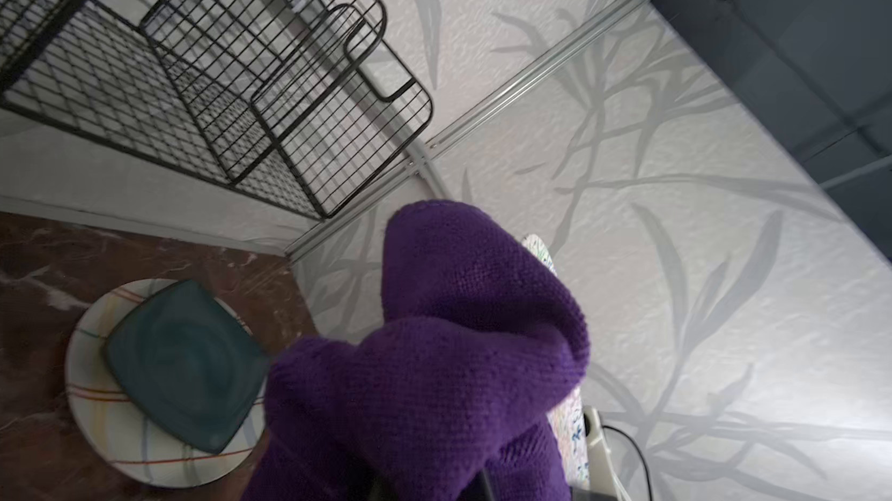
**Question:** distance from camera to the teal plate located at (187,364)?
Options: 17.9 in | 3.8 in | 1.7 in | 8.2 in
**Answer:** 17.9 in

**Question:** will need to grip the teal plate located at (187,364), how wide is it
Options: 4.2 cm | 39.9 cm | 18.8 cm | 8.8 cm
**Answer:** 18.8 cm

